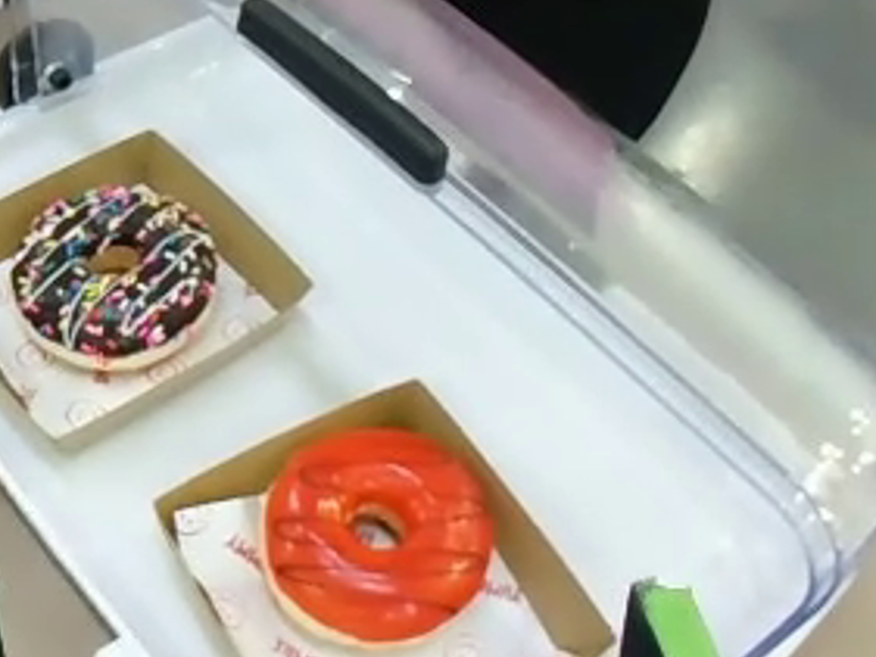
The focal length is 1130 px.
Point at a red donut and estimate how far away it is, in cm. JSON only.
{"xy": [381, 527], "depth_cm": 44.5}
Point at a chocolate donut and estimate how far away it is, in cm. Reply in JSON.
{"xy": [116, 263], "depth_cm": 50.8}
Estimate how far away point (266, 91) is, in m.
0.621
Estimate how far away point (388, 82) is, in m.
0.355
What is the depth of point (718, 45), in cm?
225.2
